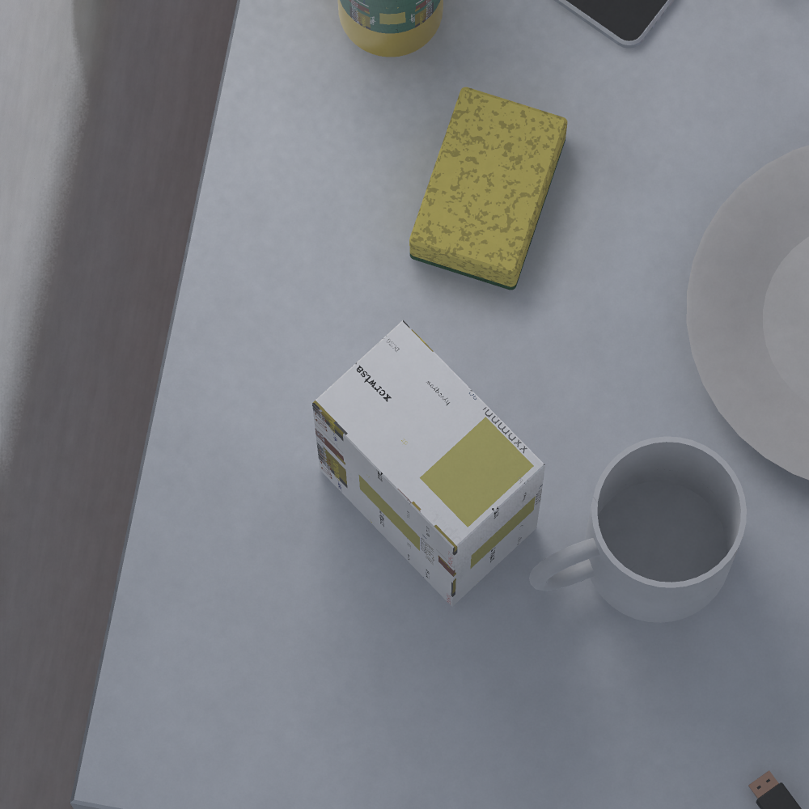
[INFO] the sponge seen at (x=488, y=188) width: 0.06 m
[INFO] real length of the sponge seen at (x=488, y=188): 0.10 m
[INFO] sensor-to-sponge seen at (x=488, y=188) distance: 2.10 m
